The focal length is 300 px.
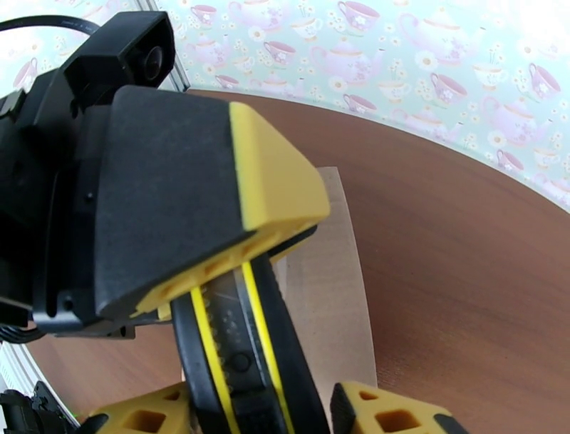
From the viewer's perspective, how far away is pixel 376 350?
1.055 feet

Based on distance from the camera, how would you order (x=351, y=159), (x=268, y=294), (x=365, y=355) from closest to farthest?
(x=268, y=294), (x=365, y=355), (x=351, y=159)

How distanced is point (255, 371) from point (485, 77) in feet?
1.666

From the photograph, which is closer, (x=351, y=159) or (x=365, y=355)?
(x=365, y=355)

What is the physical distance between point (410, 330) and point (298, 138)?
0.355 metres

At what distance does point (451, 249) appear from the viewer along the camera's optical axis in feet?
1.184

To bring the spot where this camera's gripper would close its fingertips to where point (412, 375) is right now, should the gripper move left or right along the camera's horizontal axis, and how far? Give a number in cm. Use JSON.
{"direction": "right", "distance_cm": 15.9}

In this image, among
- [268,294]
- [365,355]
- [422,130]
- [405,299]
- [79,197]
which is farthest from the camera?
[422,130]

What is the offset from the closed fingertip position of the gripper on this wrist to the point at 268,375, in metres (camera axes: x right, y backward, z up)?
(-0.004, 0.015, 0.013)

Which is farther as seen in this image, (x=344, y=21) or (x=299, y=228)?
(x=344, y=21)

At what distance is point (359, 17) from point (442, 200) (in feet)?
1.054

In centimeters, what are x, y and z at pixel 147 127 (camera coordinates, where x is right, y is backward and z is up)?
(-3.0, -6.2, 2.6)

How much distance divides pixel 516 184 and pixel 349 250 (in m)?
0.427

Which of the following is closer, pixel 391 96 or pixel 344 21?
pixel 344 21

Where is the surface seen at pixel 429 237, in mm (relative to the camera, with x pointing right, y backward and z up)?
(214, -376, 2)

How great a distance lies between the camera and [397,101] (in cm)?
47.2

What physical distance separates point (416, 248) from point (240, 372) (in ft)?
1.174

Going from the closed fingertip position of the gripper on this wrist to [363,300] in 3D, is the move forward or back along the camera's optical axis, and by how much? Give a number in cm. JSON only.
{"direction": "forward", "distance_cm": 10.7}

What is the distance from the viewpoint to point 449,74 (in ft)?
1.183

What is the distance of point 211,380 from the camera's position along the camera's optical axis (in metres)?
0.073

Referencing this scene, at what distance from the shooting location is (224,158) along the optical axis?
0.204ft

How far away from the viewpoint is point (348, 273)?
0.208 m

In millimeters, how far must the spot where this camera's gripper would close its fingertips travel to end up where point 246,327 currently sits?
29

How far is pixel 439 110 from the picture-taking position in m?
0.433

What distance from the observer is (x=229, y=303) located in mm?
81

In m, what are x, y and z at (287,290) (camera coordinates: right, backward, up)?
(0.008, -0.205, -0.035)

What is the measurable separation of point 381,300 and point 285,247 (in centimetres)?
29.3
